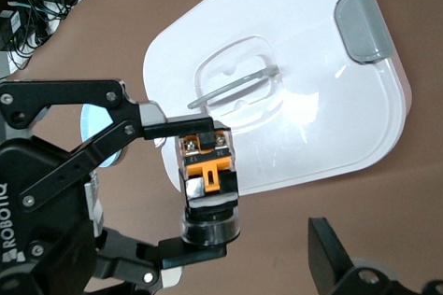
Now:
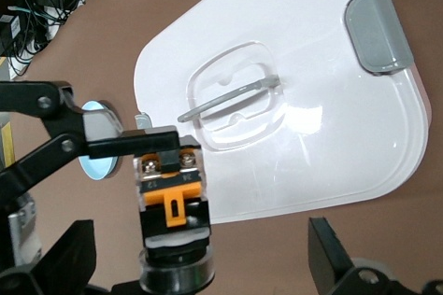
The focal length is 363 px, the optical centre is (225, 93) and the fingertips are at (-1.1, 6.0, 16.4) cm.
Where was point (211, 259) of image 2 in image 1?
[237, 218]
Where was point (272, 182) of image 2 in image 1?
[273, 159]
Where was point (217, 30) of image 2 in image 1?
[221, 25]
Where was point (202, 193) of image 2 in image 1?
[231, 165]
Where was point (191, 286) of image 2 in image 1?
[222, 238]
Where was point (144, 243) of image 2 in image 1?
[187, 204]
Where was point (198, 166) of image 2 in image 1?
[228, 144]
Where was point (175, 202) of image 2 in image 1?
[211, 172]
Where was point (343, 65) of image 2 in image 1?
[334, 56]
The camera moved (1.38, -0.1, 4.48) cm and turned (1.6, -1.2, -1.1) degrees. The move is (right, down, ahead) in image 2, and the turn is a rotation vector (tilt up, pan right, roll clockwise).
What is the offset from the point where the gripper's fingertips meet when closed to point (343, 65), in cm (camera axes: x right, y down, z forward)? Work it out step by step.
In image 1: (334, 56)
Lens distortion: small
Without the rotation = (334, 56) rotated by (-1.6, 1.2, 1.1) degrees = (343, 68)
Shift in y = 68 - 65 = 3 px, too small to triangulate
Depth by eye ≈ 28.4 cm
Right of the camera = (x - centre x) * depth / focal length = (343 - 225) * 28.4 / 363 = 9.2 cm
Down from the camera = (y - centre y) * depth / focal length = (65 - 93) * 28.4 / 363 = -2.2 cm
Offset = (right, down, depth) - fingertips = (9.2, -2.2, 28.4) - (-1.1, 6.0, 16.4) = (10.3, -8.2, 12.0) cm
If I closed now, would that point be between the fingertips? no
